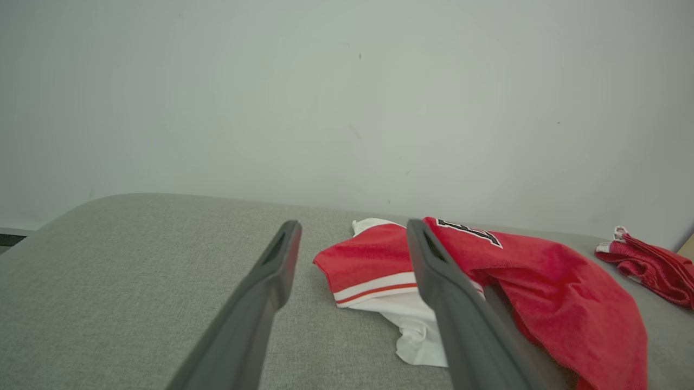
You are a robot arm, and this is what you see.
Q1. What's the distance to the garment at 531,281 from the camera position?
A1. 229 millimetres

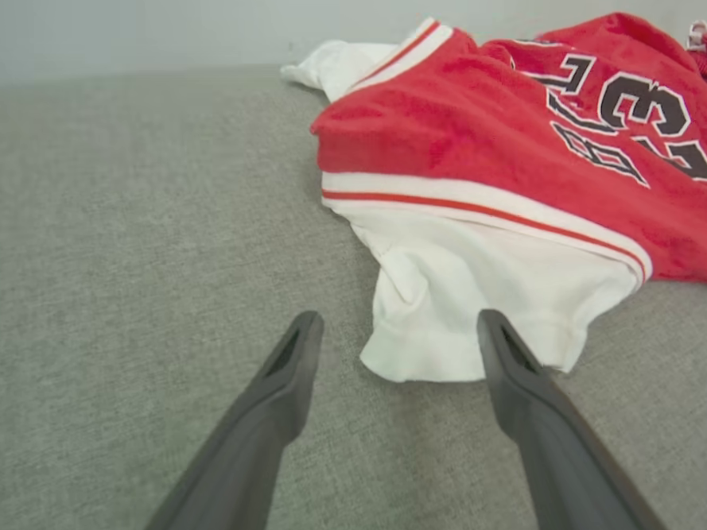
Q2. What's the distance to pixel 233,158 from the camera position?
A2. 198 millimetres

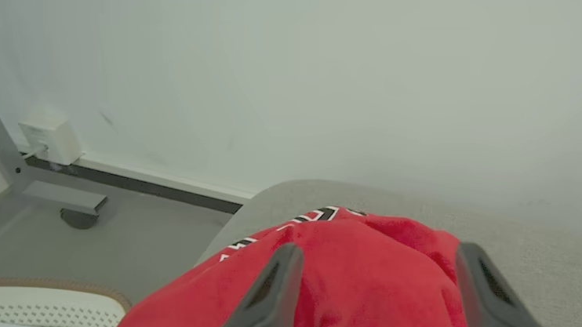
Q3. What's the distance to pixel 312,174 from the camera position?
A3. 727 millimetres

